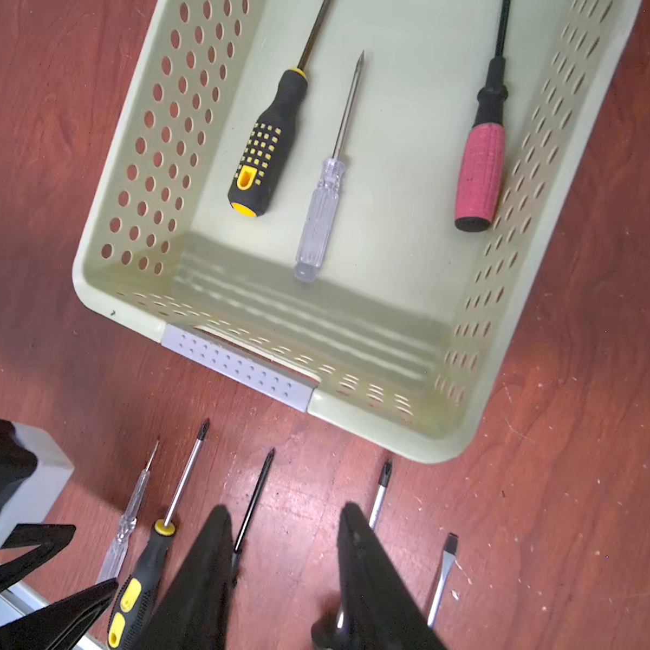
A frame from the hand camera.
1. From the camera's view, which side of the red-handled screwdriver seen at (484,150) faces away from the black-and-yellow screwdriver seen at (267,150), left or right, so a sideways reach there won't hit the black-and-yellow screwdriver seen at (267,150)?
right
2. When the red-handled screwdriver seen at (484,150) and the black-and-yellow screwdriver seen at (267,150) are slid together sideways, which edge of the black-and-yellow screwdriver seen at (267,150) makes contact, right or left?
right
